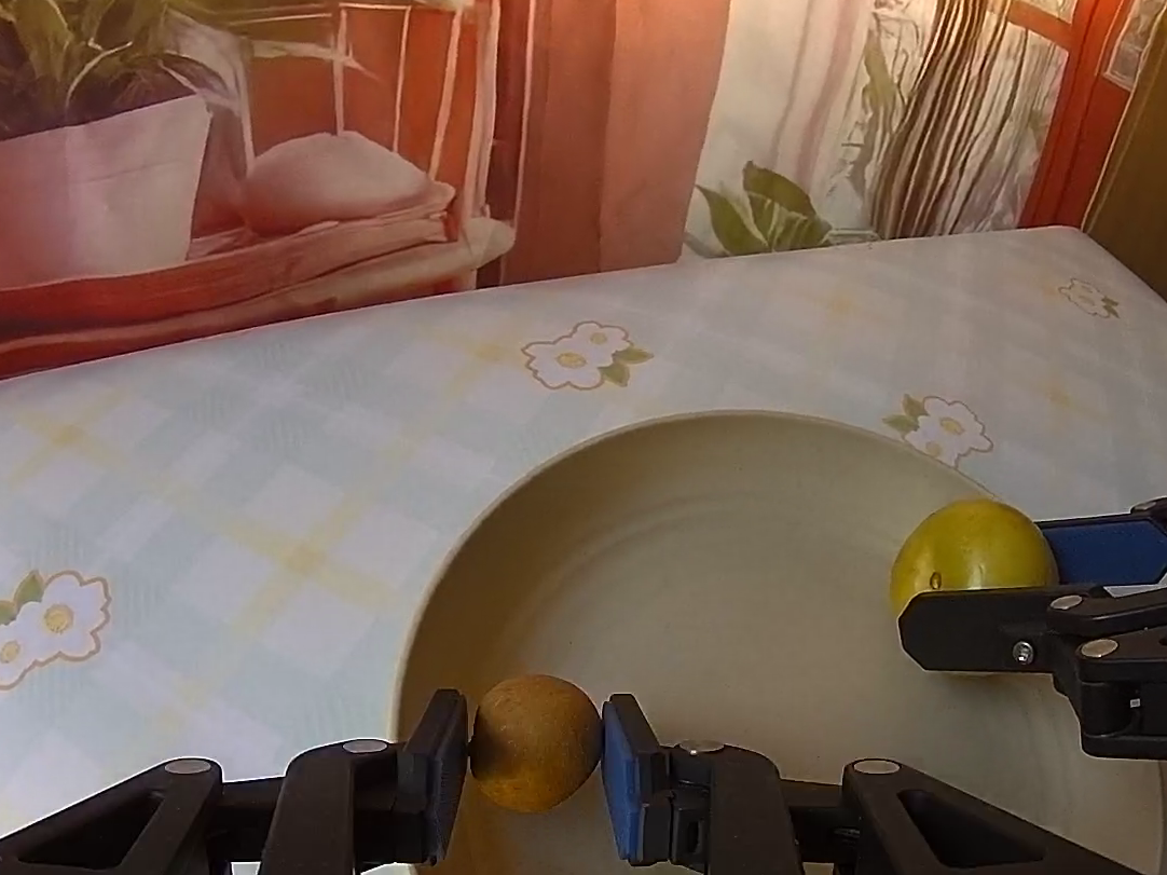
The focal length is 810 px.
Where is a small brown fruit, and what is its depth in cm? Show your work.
Position in the image: (535, 743)
Endpoints: (535, 674), (535, 814)
Span in the image = 814 − 674 = 140 px
True span ≈ 2.6 cm
Depth = focal length × true span ÷ span in the image = 810 × 2.6 ÷ 140 = 15.0 cm
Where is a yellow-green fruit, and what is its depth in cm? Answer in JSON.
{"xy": [971, 552], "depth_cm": 17.3}
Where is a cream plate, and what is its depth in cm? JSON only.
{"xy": [717, 479], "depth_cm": 22.5}
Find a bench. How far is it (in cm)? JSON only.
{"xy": [167, 296], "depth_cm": 36.4}
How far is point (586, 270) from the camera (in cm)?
45.6
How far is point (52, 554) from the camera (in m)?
0.216
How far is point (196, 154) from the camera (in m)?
0.317
